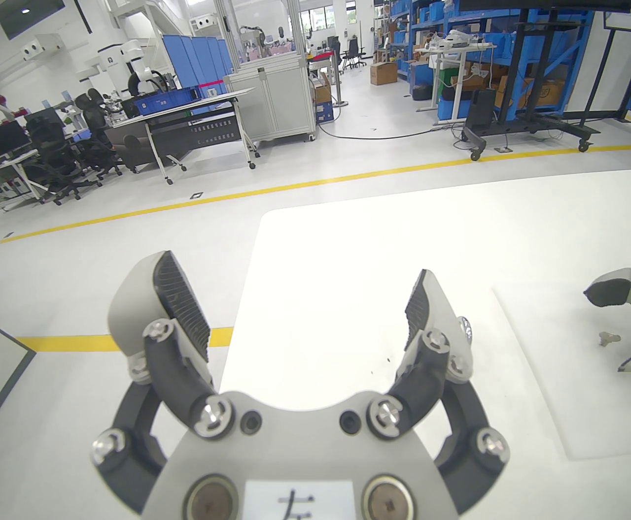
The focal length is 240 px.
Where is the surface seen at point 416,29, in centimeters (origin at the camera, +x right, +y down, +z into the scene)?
(194.4, -409.5, 385.3)

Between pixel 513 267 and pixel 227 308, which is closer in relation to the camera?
pixel 513 267

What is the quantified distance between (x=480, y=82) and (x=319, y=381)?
11.702 feet

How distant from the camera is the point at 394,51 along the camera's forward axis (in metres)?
5.293

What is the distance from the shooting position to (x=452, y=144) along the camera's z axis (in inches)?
93.32

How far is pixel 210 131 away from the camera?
262.5 centimetres

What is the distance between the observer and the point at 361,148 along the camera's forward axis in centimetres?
267.0

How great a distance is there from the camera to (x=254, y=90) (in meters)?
2.745

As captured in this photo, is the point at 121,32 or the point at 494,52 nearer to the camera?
the point at 494,52

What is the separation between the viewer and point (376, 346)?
0.286 metres

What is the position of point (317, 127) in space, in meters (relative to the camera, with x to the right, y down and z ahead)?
(0.158, -2.015, 3.528)

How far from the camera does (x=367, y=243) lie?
414 millimetres

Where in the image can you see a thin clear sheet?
(542,394)

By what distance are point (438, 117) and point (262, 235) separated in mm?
3592

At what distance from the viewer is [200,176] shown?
2.855m

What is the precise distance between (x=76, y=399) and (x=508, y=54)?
433.2 centimetres

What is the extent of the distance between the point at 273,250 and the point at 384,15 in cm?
741.0

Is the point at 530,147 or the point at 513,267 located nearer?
the point at 513,267
